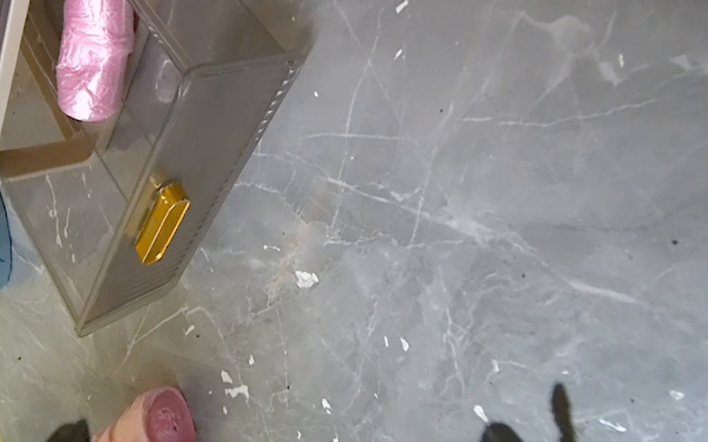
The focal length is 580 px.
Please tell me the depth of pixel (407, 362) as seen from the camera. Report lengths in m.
Close to 0.268 meters.

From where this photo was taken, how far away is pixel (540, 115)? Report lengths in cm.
Looks like 20.5 centimeters.

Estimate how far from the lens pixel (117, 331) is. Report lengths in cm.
Close to 43.8 centimeters.

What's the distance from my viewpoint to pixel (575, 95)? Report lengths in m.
0.197 meters or so.

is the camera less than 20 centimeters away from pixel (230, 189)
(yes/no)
No.

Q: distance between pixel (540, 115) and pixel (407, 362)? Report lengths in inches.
Just about 4.6 inches.

